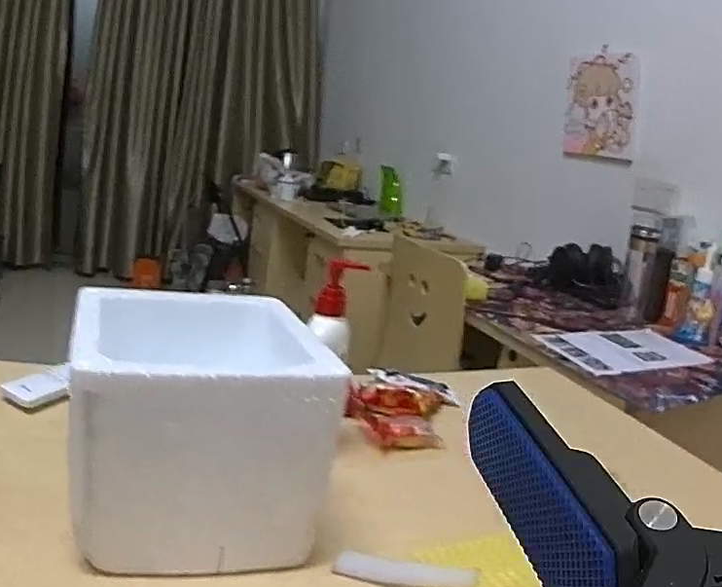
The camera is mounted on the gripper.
Prompt: Let me know the depth of the yellow sponge cloth at <486, 577>.
Response: 0.410 meters

Prompt: Check if the red snack packet at <398, 400> is closer to camera than the white remote at <35, 390>.
Response: no

Prompt: how far away is the white foam box at <198, 424> from the camera in this shot
Response: 0.345 meters

Prompt: please estimate depth for point <40, 169>
Response: 3.268 meters

Prompt: Depth check: is the white foam strip at <403, 568> in front of point <681, 421> from the camera's point of view?
Response: yes

Prompt: Figure out whether point <339, 486> or point <263, 32> is nearer the camera.
Response: point <339, 486>

